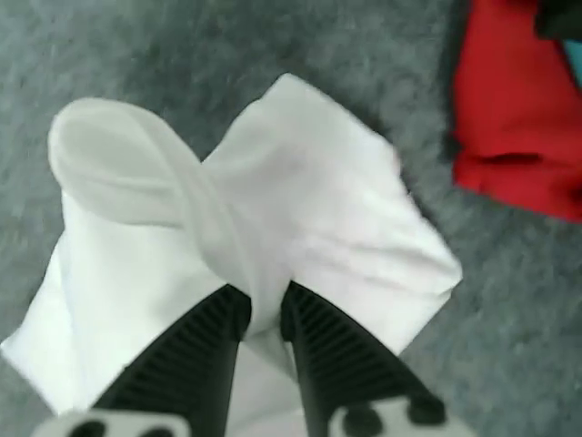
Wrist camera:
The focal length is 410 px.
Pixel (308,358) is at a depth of 0.097 m.
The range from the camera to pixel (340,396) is 0.083 m.
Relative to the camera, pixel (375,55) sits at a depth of 0.182 m.
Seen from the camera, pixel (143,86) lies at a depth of 0.187 m.
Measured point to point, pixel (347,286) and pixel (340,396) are 0.091 m apart.
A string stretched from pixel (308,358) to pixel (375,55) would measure 0.139 m.
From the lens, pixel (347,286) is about 0.173 m away.
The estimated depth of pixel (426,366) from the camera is 0.199 m.
